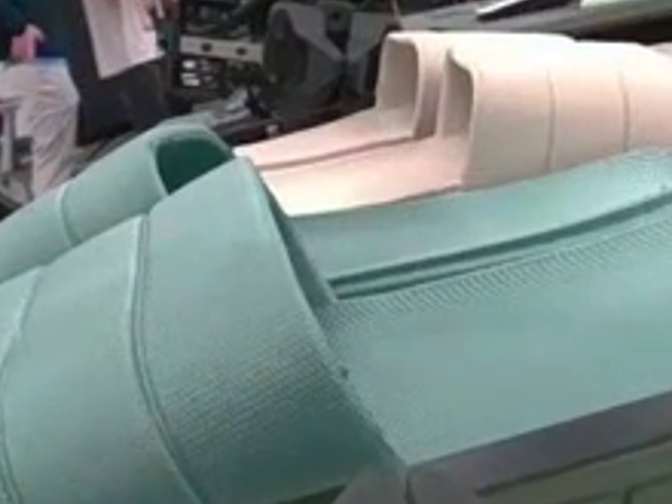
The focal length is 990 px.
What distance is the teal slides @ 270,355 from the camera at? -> 5.4 in
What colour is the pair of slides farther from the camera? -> The farther pair is a pale pinkish cream.
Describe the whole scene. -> Two pairs of slide sandals sit side by side, a teal pair in front and a pale cream pair behind. The background is blurry and cluttered with dark equipment, and parts of people can be seen at the upper left.
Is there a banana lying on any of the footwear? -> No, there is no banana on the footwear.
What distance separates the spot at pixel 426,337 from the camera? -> 8.1 in
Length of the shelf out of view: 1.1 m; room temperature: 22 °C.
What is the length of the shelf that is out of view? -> 1.1 m
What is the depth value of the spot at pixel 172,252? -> 6.5 in
